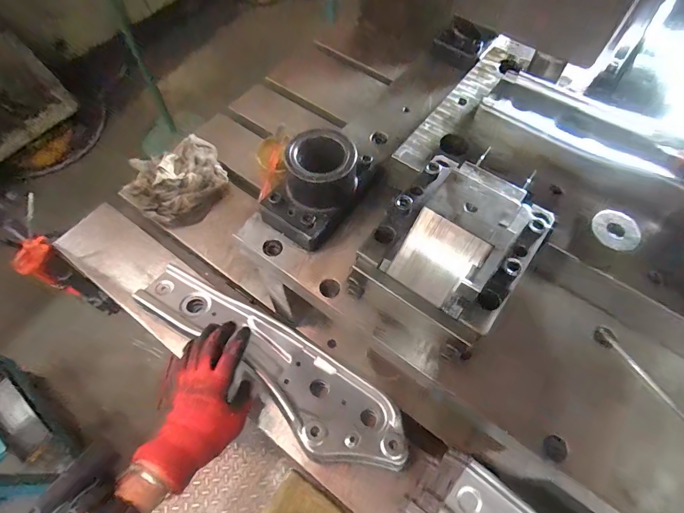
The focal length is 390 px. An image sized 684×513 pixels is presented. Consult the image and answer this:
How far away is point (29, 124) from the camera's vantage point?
1963mm

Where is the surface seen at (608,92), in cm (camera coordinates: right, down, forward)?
(31.2, -19.3, 45.9)

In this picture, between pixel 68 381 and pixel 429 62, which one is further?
pixel 68 381

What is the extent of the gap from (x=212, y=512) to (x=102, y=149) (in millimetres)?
2325

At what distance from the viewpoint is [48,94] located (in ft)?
6.769

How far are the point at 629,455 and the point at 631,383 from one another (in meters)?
0.062

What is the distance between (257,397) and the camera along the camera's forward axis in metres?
0.554

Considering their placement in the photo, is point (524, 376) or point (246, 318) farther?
point (246, 318)

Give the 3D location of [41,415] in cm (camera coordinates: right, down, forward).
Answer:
(-114.8, 60.7, 149.6)

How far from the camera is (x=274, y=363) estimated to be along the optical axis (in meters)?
0.542

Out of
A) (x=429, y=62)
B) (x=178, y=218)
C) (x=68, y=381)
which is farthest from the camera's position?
(x=68, y=381)

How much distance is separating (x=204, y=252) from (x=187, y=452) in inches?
13.97

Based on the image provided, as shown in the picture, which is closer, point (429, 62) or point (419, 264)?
point (419, 264)

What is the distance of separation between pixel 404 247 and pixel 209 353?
28.5cm

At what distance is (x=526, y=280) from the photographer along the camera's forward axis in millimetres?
405

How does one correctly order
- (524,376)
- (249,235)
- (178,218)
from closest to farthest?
(524,376) → (249,235) → (178,218)

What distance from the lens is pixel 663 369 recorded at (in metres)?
0.364

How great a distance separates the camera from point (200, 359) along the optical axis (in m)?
0.476

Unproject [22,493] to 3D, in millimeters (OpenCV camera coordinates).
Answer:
(-808, 598, 991)

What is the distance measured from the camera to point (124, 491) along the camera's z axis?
379 mm

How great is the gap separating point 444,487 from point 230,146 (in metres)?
0.753

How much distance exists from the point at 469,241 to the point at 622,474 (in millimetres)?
235

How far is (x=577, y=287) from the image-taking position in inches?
15.39
